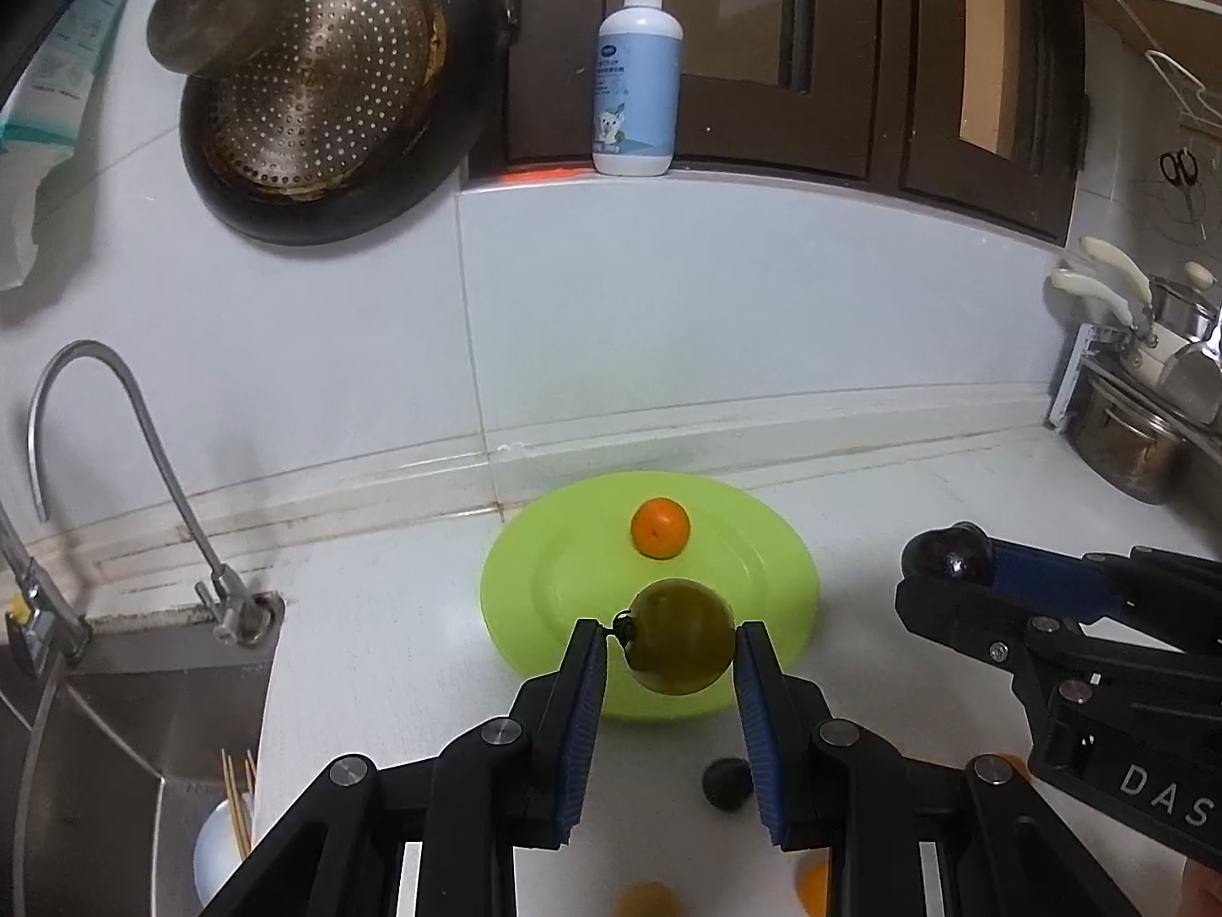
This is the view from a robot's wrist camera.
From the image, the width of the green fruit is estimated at 2.6 cm.
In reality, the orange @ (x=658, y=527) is 3.9 cm wide.
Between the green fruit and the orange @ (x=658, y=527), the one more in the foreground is the green fruit.
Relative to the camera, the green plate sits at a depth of 35.2 cm.
